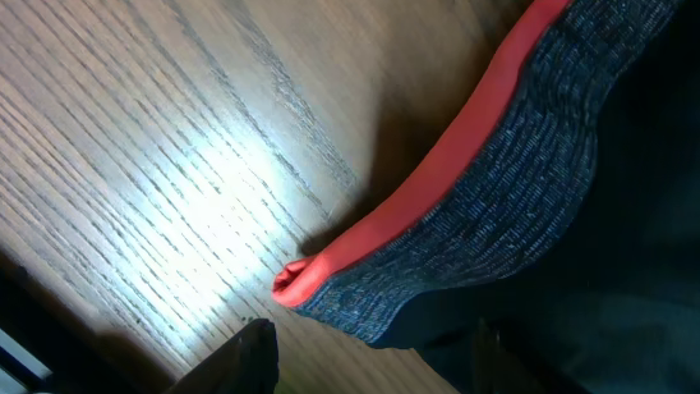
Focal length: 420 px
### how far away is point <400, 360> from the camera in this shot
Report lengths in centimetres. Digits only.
18.7

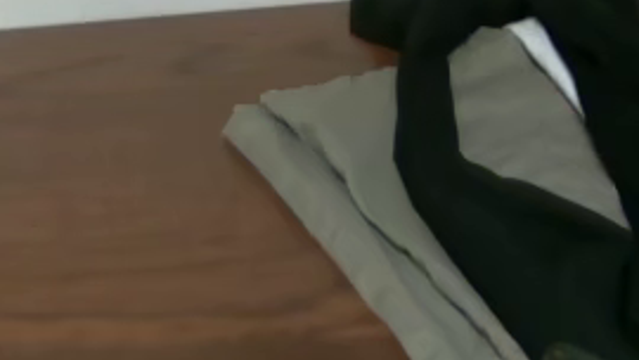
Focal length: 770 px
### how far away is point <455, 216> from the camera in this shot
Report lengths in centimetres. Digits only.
36.4

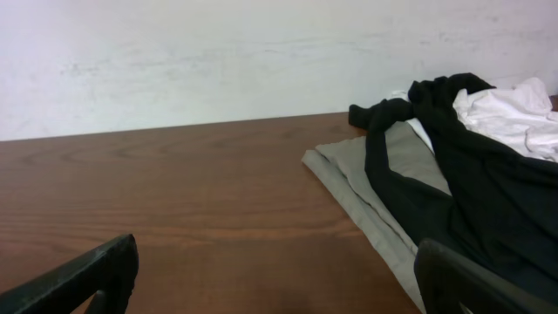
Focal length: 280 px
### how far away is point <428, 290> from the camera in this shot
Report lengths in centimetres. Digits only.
8.7

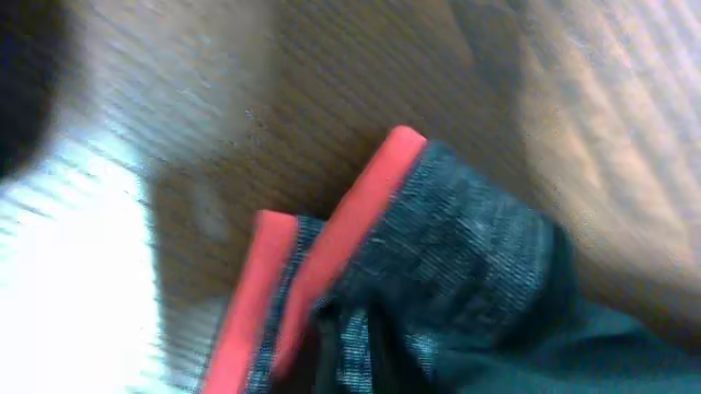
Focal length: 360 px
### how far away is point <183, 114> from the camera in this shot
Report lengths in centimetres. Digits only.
8.3

